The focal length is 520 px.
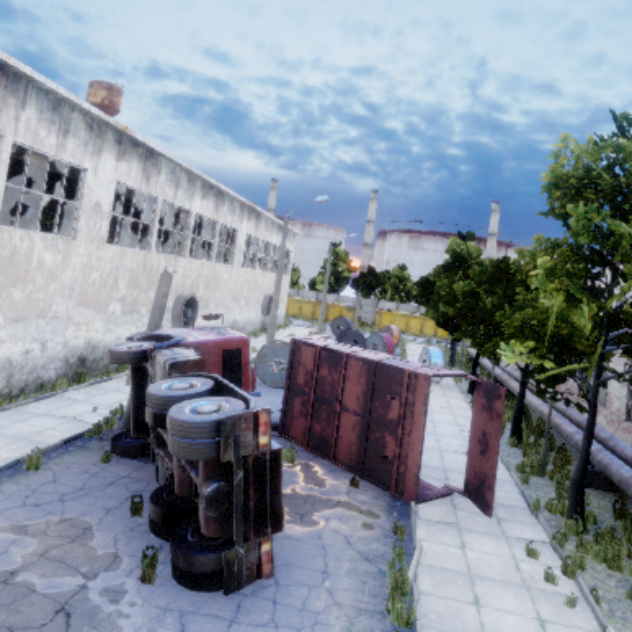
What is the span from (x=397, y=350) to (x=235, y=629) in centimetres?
4051

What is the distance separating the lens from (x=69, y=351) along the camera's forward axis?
1982 cm

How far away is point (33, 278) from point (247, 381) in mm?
8162

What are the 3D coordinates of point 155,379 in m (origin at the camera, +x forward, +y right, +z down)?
(12.18, -3.62, 1.36)

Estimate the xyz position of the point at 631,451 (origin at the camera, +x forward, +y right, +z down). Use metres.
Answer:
(16.17, 9.38, 3.91)

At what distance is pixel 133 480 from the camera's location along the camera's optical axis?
1249cm

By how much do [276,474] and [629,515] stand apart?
30.9 ft

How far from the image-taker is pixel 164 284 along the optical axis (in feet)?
52.3

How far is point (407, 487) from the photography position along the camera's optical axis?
13293 mm

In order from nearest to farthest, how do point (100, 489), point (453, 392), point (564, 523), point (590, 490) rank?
1. point (100, 489)
2. point (564, 523)
3. point (590, 490)
4. point (453, 392)

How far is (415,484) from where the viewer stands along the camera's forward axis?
516 inches

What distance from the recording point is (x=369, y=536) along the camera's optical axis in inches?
449

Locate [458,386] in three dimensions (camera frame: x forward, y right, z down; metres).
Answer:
(31.54, 8.38, 3.92)

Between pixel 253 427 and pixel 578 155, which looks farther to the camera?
pixel 578 155

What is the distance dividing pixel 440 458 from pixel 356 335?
66.9 ft

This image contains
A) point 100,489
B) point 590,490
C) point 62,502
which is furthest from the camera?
point 590,490

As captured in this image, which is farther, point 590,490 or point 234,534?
point 590,490

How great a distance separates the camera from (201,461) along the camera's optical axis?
8991mm

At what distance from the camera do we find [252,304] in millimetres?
42772

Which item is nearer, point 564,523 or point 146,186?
point 564,523

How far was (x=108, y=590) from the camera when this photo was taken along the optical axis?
851 cm

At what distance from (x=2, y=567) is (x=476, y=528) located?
931cm

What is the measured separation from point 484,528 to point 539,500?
205 centimetres
